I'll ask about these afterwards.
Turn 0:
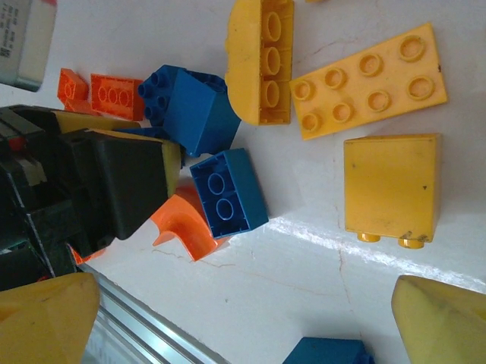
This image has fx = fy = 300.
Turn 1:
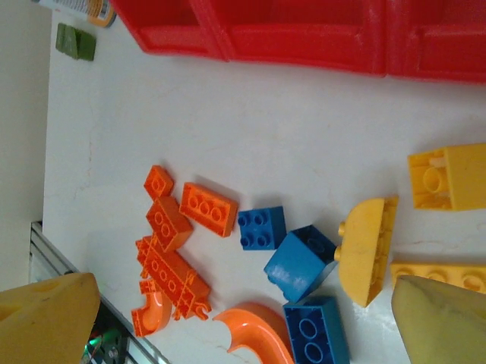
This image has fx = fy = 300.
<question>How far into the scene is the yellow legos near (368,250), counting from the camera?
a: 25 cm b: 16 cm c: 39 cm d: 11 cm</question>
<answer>b</answer>
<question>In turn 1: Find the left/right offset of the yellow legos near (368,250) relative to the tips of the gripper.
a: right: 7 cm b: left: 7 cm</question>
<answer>a</answer>
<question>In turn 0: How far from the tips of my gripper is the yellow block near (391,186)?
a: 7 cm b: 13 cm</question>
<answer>a</answer>
